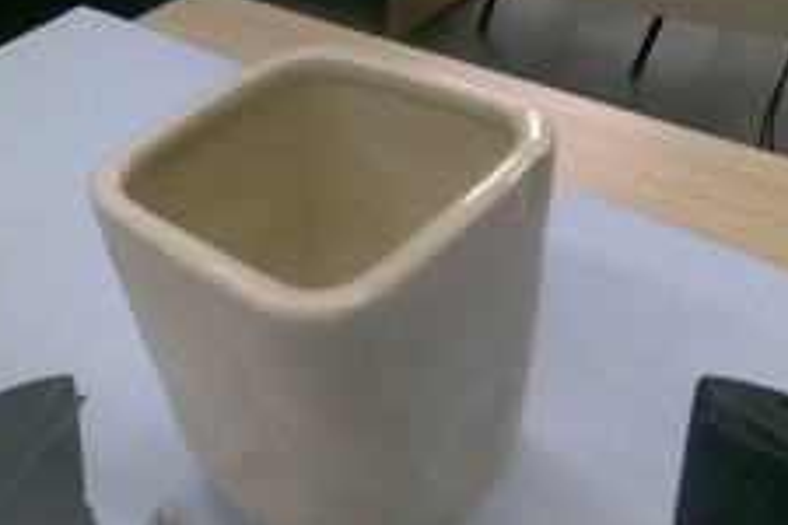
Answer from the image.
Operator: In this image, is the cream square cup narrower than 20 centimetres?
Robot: yes
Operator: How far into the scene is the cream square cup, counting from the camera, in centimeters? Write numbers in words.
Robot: thirteen centimetres
